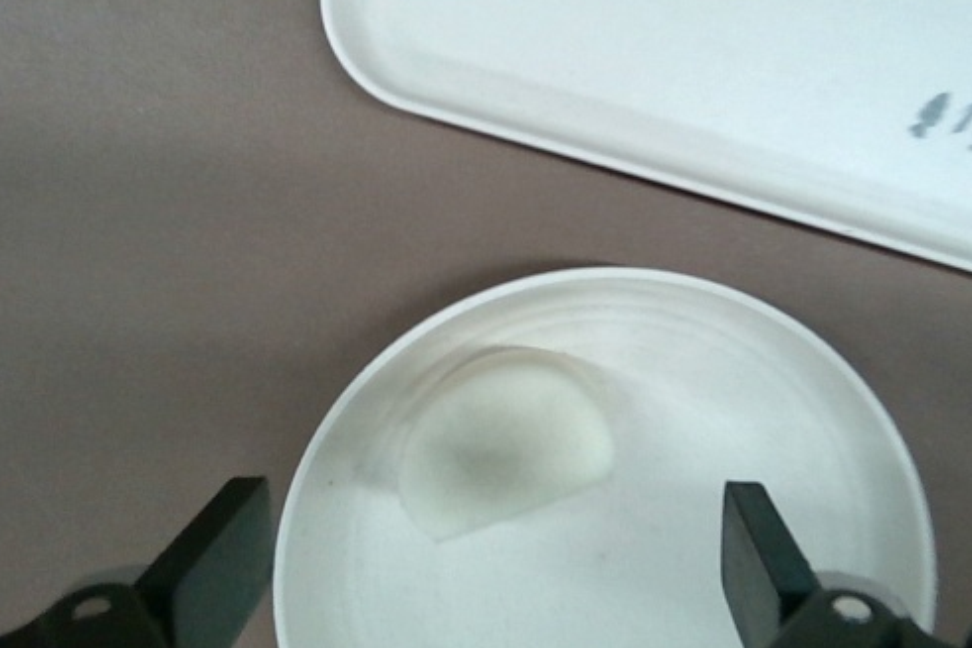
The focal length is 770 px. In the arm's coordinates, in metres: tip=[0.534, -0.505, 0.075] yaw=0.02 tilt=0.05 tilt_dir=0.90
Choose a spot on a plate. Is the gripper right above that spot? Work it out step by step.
Plate: at (697, 585)
Spot straight below the gripper: (503, 436)
Offset right in the picture ≈ 0.061 m
Offset up in the picture ≈ -0.055 m
Picture right, in the arm's axes = (cos(yaw), sin(yaw)) = (cos(0.02), sin(0.02)) = (1.000, 0.020)
Picture up, in the arm's axes = (-sin(yaw), cos(yaw)) = (-0.020, 1.000)
Move = offset right · picture right + offset up · picture up = 0.061 · (1.000, 0.020) + (-0.055) · (-0.020, 1.000) = (0.062, -0.054) m
Goal = tip + move = (0.534, -0.505) + (0.062, -0.054) = (0.596, -0.559) m
Distance to move = √(0.062² + (-0.054)²) = 0.082 m
Lined up (within 0.02 m)? 0.082 ≥ 0.02, so no
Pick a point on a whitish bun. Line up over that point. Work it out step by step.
Whitish bun: at (499, 446)
Spot straight below the gripper: (503, 436)
Offset right in the picture ≈ -0.001 m
Offset up in the picture ≈ -0.003 m
Picture right, in the arm's axes = (cos(yaw), sin(yaw)) = (cos(0.02), sin(0.02)) = (1.000, 0.020)
Picture up, in the arm's axes = (-sin(yaw), cos(yaw)) = (-0.020, 1.000)
Move = offset right · picture right + offset up · picture up = -0.001 · (1.000, 0.020) + (-0.003) · (-0.020, 1.000) = (-0.001, -0.003) m
Goal = tip + move = (0.534, -0.505) + (-0.001, -0.003) = (0.533, -0.508) m
Distance to move = √((-0.001)² + (-0.003)²) = 0.003 m
Lined up already (within 0.02 m)? 0.003 < 0.02, so yes
